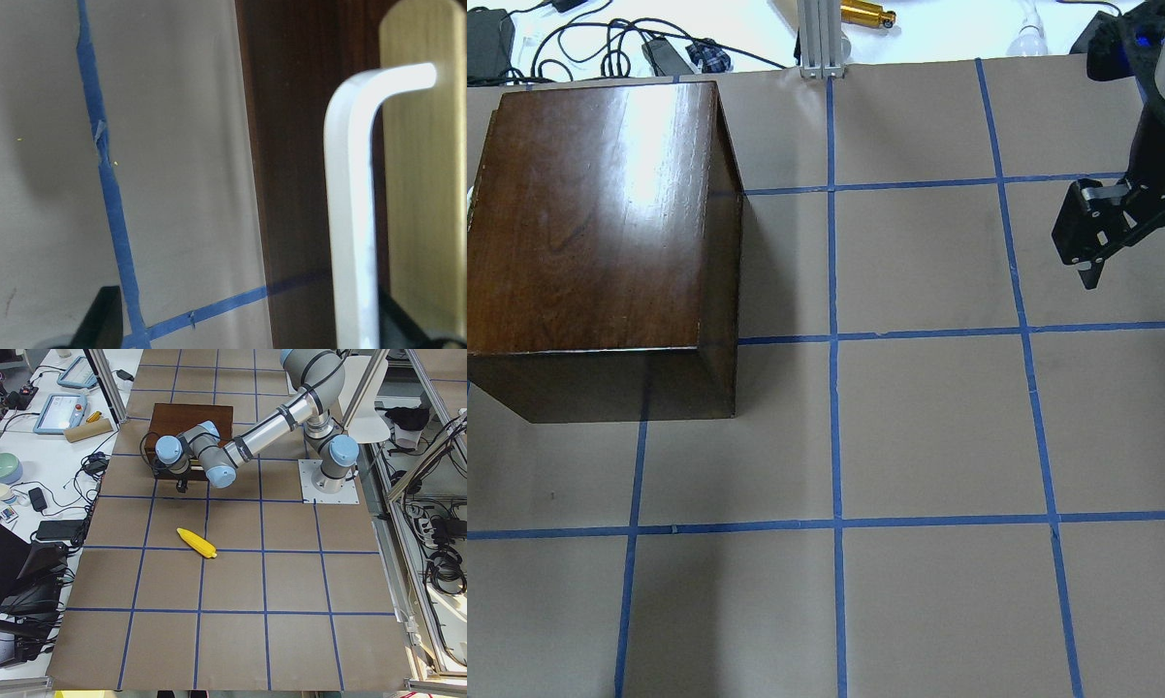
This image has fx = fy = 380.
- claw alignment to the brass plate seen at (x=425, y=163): right by 58 millimetres / up by 59 millimetres
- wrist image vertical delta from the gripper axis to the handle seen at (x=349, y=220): up by 42 millimetres
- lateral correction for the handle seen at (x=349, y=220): right
